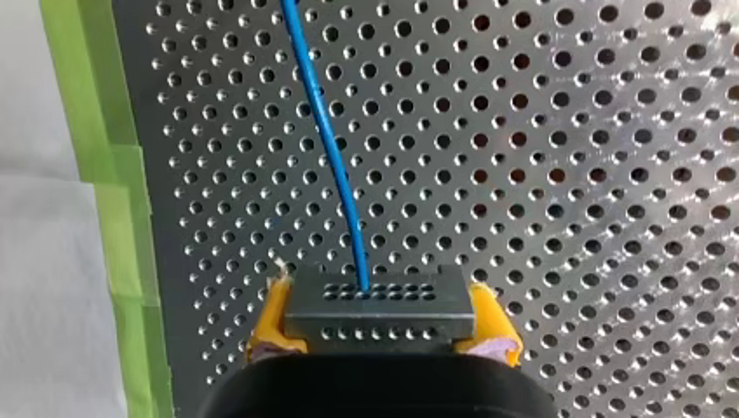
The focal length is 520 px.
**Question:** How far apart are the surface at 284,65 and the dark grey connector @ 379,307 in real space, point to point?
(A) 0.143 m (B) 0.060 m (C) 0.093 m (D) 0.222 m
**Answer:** (D) 0.222 m

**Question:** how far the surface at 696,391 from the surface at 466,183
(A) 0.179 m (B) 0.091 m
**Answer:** (A) 0.179 m

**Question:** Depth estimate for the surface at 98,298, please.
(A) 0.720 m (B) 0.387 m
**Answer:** (B) 0.387 m

